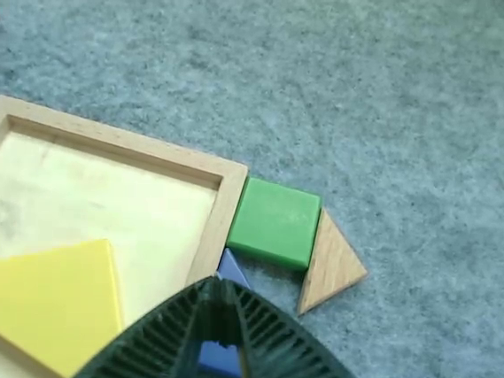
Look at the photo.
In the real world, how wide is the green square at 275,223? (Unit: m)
About 0.035 m

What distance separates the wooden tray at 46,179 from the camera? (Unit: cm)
About 17.8 cm

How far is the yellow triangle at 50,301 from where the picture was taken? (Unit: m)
About 0.149 m

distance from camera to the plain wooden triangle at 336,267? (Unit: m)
About 0.166 m

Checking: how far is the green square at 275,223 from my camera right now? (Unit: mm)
About 172 mm

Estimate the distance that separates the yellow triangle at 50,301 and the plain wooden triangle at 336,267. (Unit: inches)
About 4.4 in

